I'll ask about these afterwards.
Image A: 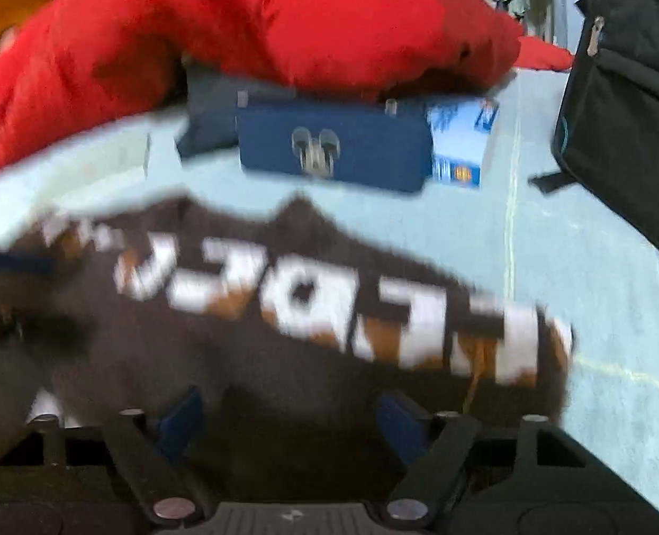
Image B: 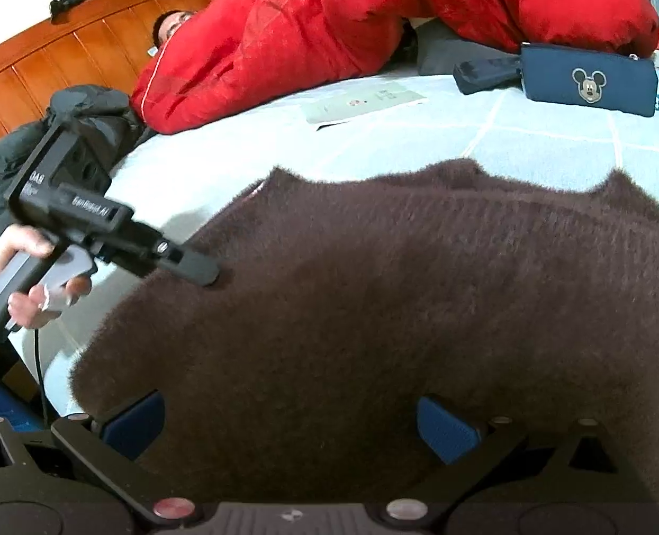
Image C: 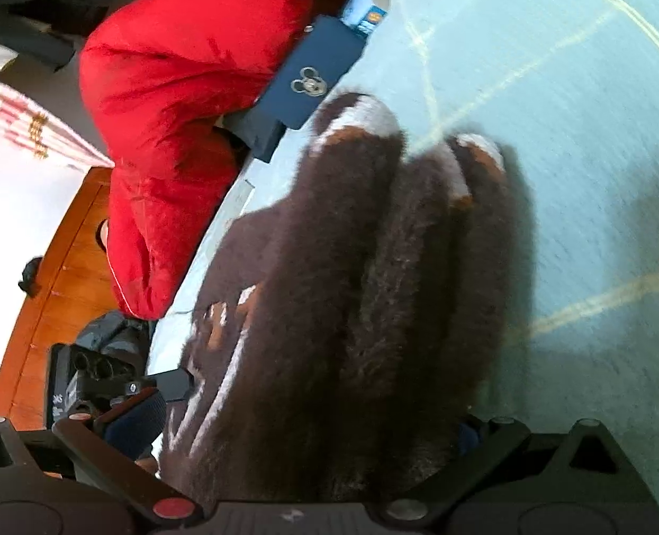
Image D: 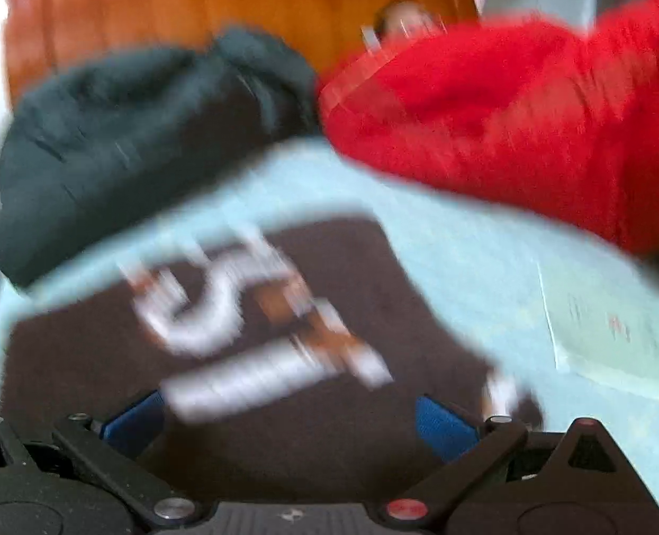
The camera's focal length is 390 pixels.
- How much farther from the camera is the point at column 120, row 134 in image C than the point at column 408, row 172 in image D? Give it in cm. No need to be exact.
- 16 centimetres.
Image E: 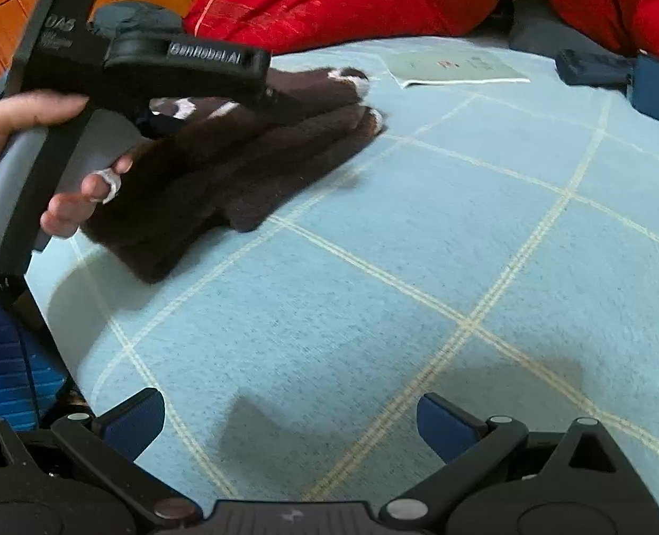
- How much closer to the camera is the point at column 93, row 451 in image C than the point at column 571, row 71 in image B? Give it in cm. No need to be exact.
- 34 centimetres.
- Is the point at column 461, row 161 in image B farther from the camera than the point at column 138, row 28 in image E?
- No.
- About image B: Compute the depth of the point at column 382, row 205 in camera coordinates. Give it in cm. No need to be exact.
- 27 centimetres.
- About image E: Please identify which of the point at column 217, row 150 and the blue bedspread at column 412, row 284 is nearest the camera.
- The blue bedspread at column 412, row 284.
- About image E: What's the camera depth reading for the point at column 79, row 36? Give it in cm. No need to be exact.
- 15 centimetres.
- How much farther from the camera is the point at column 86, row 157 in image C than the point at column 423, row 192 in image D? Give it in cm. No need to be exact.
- 113 centimetres.
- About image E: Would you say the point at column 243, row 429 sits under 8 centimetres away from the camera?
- No.
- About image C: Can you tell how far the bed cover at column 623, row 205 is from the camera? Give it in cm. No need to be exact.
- 12 centimetres.
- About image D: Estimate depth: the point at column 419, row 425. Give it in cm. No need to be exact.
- 12 centimetres.
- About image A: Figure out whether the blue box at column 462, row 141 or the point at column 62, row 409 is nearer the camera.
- The point at column 62, row 409.
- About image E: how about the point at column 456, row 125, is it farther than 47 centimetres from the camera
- No.
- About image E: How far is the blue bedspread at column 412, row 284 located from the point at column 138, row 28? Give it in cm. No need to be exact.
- 89 centimetres.
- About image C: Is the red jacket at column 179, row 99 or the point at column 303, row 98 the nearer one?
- The point at column 303, row 98.
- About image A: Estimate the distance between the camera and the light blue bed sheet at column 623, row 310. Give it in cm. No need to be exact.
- 22 centimetres.
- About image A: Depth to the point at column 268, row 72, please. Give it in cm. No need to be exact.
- 51 centimetres.
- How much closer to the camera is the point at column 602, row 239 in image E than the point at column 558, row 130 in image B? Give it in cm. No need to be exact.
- 15 centimetres.
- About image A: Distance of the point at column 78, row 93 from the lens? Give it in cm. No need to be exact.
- 54 centimetres.
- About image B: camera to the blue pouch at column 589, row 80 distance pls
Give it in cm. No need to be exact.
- 39 centimetres.
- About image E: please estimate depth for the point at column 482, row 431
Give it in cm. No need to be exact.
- 9 centimetres.
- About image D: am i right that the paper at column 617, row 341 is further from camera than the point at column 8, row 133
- No.
